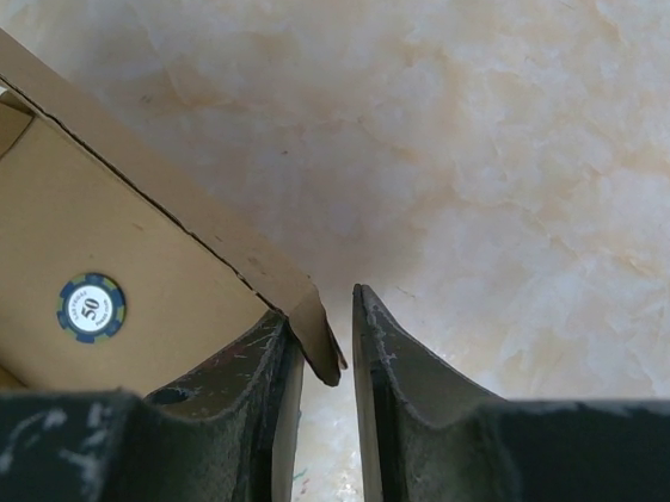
Of the two upright gridlines in a rule-of-thirds overlay, which one, left or right, is closer to the box at (51, 204)?
A) right
B) left
B
If the camera pans right, will the box at (51, 204) drift toward the middle of the frame?
A) yes
B) no
B
